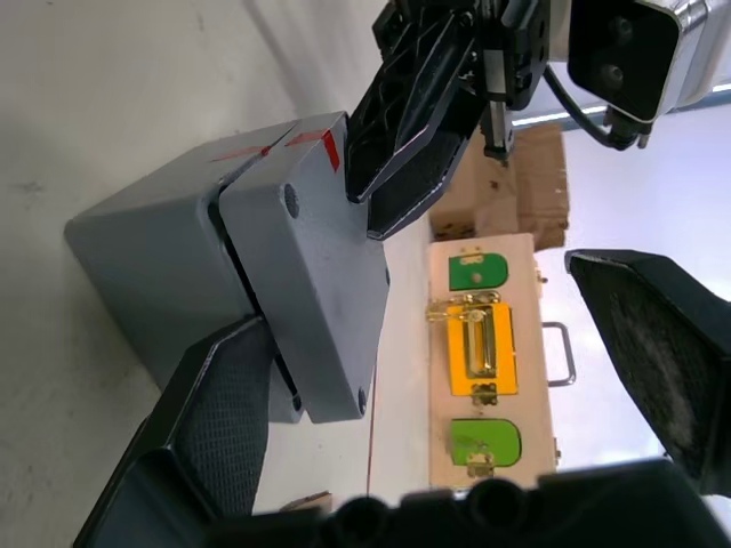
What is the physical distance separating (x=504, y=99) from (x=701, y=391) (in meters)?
0.128

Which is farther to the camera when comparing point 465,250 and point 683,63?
point 465,250

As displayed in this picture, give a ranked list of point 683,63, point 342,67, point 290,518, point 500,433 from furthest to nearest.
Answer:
point 500,433
point 342,67
point 683,63
point 290,518

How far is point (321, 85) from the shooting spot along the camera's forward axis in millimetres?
251

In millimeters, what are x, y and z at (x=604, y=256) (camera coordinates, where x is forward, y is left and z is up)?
(86, -46, 3)

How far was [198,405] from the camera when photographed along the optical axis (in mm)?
65

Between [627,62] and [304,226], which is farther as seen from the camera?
[627,62]

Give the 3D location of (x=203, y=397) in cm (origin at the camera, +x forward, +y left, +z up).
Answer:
(6.7, 2.5, -1.9)

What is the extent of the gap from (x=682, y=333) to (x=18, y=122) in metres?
0.123

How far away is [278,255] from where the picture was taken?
0.286ft

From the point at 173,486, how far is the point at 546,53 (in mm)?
171

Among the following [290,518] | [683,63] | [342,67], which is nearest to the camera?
[290,518]

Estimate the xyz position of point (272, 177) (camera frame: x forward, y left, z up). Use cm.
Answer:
(8.6, 1.8, 1.8)

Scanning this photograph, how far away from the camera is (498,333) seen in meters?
0.479

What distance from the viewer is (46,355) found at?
0.092m

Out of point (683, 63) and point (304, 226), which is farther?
point (683, 63)

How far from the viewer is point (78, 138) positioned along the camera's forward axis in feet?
0.325

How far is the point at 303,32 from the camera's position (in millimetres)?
223

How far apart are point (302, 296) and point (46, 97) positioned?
0.068 metres

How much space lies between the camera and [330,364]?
0.100 metres

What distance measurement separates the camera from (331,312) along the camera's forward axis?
98mm

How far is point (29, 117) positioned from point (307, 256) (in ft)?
0.207
